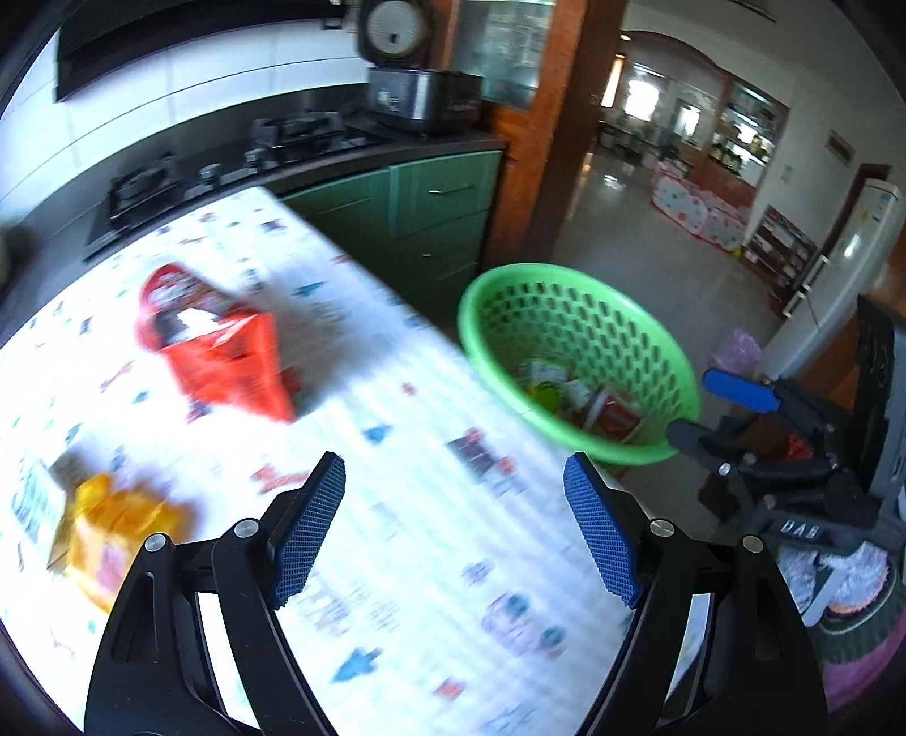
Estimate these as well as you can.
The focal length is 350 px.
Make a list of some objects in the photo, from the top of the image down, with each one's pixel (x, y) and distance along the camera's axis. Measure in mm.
1. black toaster: [423, 101], 696 mm
2. green cabinet: [418, 226], 906 mm
3. green plastic basket: [509, 316], 435 mm
4. red snack package: [217, 348], 170 mm
5. red snack bag: [612, 414], 369 mm

